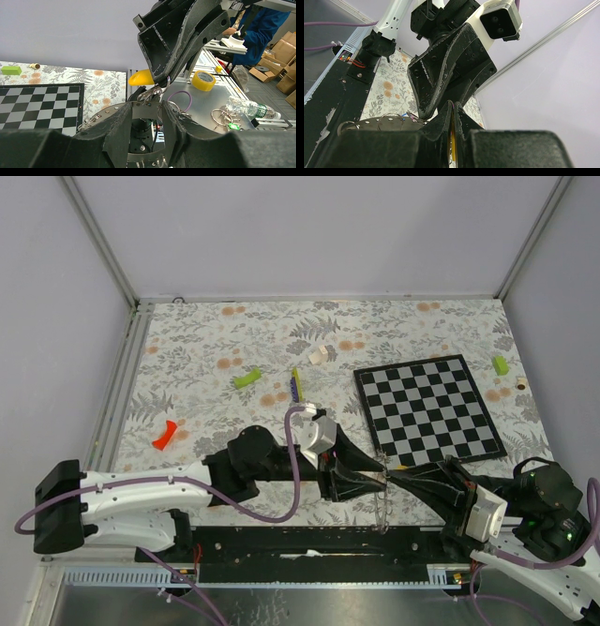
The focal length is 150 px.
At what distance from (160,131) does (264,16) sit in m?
1.22

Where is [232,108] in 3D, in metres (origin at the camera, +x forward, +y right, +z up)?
(0.623, 0.351, -0.093)

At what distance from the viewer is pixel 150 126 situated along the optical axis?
1.607 ft

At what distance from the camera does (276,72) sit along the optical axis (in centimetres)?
267.4

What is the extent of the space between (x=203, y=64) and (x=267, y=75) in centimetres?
239.5

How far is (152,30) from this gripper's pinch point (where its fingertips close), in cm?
8.7

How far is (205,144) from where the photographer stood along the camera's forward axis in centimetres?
4.3

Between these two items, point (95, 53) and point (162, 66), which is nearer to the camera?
point (162, 66)

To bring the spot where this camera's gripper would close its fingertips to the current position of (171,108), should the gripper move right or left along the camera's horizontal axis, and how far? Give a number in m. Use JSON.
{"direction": "right", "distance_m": 0.020}

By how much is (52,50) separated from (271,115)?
96.0 cm

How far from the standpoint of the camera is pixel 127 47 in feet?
2.18

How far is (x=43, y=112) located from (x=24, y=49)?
1.131 ft

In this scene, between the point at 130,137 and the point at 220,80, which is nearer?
the point at 130,137

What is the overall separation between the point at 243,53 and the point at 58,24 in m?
1.26

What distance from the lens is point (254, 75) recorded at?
2742 mm

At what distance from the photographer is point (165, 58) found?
144 millimetres

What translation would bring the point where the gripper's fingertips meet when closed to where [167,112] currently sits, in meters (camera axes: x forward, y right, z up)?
(-0.040, 0.016, -0.001)

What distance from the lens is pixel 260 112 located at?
60.3cm

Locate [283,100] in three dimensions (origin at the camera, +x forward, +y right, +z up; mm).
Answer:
(2309, 2094, -228)

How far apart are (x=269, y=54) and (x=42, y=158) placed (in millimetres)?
3846

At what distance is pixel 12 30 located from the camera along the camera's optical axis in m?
0.57

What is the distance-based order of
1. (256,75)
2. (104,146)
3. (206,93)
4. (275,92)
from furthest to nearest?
(256,75), (275,92), (206,93), (104,146)

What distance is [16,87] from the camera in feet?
1.65

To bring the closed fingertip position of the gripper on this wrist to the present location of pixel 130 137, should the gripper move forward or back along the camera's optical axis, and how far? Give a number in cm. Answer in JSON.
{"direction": "forward", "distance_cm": 30.3}

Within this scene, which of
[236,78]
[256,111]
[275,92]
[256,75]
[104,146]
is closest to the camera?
[104,146]

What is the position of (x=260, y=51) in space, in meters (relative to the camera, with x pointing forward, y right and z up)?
(1.220, 0.923, 0.279)

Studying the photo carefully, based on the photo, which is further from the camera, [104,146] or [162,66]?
[162,66]
